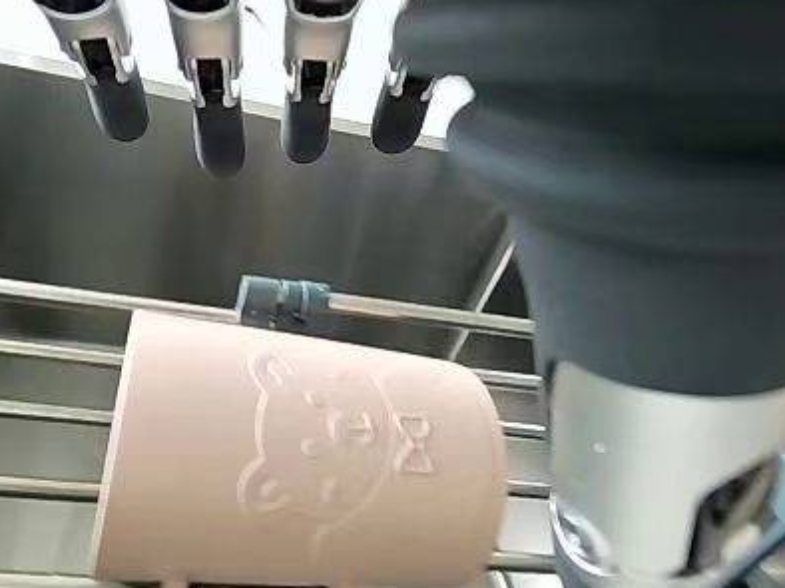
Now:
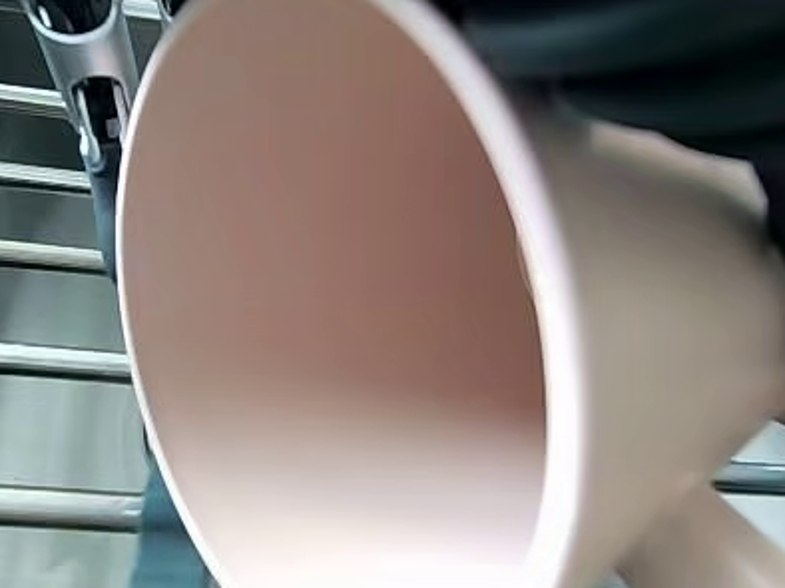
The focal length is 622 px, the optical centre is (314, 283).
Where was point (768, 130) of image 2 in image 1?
on the gripper
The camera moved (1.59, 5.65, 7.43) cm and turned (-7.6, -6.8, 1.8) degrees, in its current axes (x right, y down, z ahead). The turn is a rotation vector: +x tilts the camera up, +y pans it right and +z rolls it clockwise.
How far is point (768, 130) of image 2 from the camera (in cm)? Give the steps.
In image 1: it moves with the camera, so can't triangulate
Depth by eye ≈ 5.0 cm
